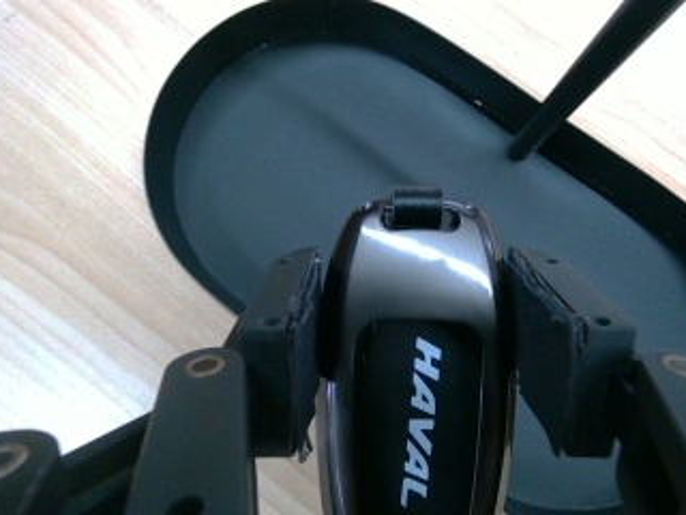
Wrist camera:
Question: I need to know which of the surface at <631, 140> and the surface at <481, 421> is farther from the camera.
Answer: the surface at <631, 140>

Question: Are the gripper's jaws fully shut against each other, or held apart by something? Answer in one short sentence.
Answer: The jaws are held apart by an object gripped between them.

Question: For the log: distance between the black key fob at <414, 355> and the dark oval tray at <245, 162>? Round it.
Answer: roughly 7 inches

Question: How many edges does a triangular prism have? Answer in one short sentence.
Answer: A triangular prism has nine edges.

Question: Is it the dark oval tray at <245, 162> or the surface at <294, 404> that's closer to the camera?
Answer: the surface at <294, 404>

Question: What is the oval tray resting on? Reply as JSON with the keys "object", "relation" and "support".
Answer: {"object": "oval tray", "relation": "on", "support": "light wood-grain surface"}

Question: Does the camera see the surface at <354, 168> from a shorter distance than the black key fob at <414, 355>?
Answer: no

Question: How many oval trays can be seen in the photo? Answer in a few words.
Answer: Just one tray.

